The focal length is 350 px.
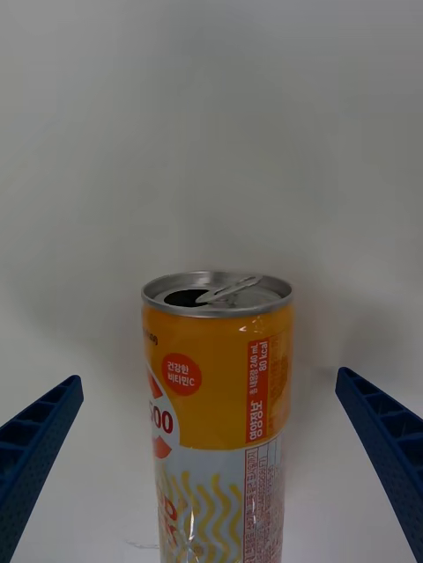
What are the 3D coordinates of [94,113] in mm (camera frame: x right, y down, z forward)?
(-47, -72, 144)

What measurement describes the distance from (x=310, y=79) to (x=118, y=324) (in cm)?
12.8

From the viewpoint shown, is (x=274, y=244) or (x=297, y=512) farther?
(x=297, y=512)

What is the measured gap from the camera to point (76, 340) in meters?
0.174

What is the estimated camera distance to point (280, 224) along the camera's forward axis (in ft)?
0.444

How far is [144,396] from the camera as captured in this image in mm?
171

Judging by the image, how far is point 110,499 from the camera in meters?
0.194

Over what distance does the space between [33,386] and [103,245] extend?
94 mm

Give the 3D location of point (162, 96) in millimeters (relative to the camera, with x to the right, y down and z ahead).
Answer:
(-18, -74, 135)

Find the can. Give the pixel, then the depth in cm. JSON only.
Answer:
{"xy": [217, 413], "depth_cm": 10.2}

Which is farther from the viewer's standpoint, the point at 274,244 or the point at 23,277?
the point at 23,277

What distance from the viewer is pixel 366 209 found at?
4.97 inches

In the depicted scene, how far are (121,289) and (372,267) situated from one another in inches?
4.21

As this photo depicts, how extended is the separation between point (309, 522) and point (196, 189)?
6.46 inches

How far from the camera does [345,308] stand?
0.137 m

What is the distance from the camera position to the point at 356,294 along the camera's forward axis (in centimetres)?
13.4

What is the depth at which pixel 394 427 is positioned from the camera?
10.7 centimetres
